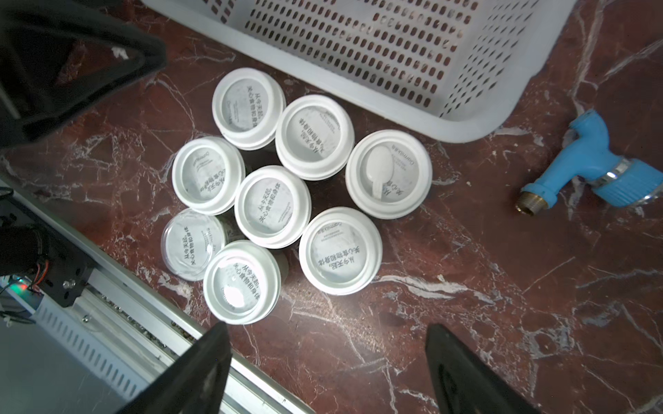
[request] How much approach distance remains between the fingertips and the blue hose fitting seen at (591, 168)?
[reply] roughly 14.5 cm
[request] What vertical offset, in the gripper frame, lies between the blue hose fitting seen at (591, 168) and the gripper's approach axis?
[reply] 1.9 cm up
[request] distance left right from fingers to the blue hose fitting seen at (591, 168)?
[reply] 24.4 cm right
